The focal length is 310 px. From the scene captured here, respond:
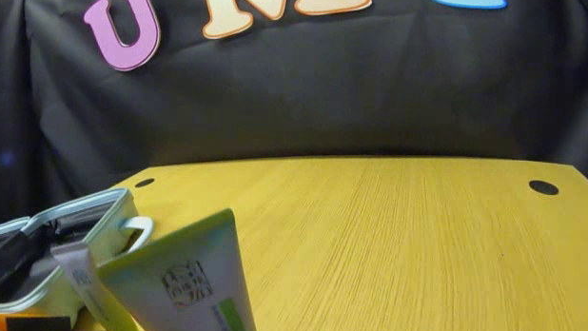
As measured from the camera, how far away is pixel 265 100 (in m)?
0.660

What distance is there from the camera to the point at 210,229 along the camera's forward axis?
0.118m

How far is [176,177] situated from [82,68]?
546 mm

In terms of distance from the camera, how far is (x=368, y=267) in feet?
0.955

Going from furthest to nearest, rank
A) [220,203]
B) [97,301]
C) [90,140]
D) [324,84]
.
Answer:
1. [90,140]
2. [324,84]
3. [220,203]
4. [97,301]

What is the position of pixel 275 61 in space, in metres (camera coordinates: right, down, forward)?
(-0.029, -0.255, 0.618)

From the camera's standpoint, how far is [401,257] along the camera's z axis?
29.9cm

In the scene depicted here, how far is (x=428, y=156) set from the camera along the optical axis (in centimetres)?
60.0

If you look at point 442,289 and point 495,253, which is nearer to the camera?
point 442,289

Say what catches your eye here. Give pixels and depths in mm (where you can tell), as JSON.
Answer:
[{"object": "suitcase", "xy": [48, 251]}, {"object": "slim tube", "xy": [95, 299], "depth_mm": 173}, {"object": "table", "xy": [438, 261], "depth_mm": 280}]

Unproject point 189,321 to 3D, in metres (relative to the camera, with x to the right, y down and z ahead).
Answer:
(-0.041, 0.072, 0.104)

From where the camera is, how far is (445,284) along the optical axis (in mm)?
243

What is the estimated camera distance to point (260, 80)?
2.114 ft

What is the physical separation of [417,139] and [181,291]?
58.9 centimetres

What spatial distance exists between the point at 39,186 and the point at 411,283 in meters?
1.265

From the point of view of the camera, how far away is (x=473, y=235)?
12.19 inches

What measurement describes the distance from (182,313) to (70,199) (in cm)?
123.5

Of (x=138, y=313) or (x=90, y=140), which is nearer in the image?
(x=138, y=313)
